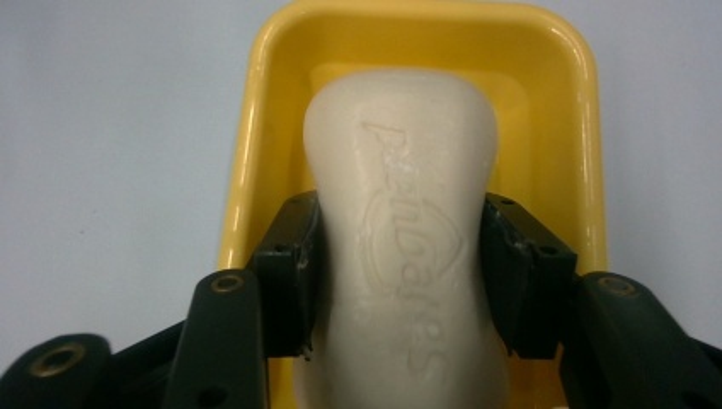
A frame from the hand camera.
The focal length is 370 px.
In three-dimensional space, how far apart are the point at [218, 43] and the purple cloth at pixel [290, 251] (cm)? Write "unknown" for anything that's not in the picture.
unknown
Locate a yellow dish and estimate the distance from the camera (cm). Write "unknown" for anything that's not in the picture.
[581, 128], 9.3 cm
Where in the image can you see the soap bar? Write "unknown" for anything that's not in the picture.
[401, 212]
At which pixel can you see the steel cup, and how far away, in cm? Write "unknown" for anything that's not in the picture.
unknown
